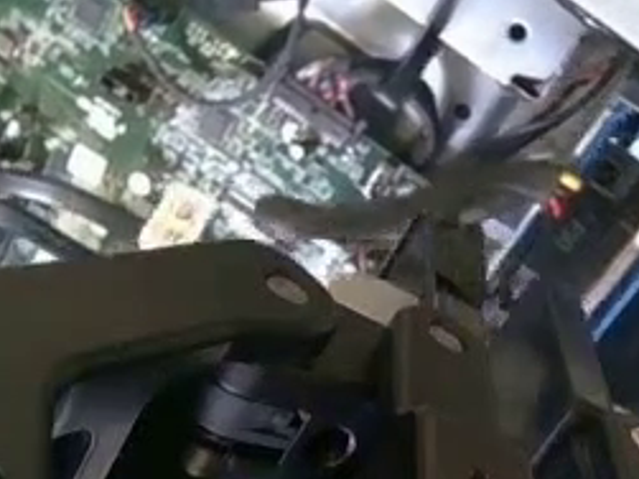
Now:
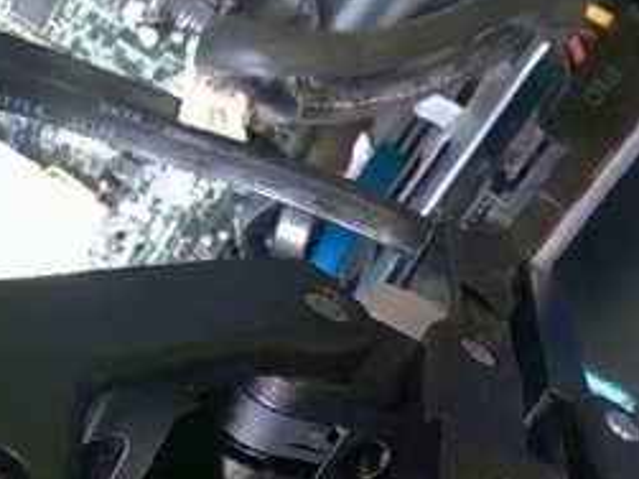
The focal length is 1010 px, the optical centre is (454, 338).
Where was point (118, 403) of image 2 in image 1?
on the gripper
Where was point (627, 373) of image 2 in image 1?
out of view
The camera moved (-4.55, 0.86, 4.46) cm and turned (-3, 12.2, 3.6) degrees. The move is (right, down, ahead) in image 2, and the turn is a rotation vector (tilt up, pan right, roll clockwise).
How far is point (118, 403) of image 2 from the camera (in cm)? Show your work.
In image 1: it moves with the camera, so can't triangulate
Depth ≈ 8.7 cm
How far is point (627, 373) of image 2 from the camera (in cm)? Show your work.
In image 1: out of view, so can't triangulate
Depth ≈ 23.8 cm
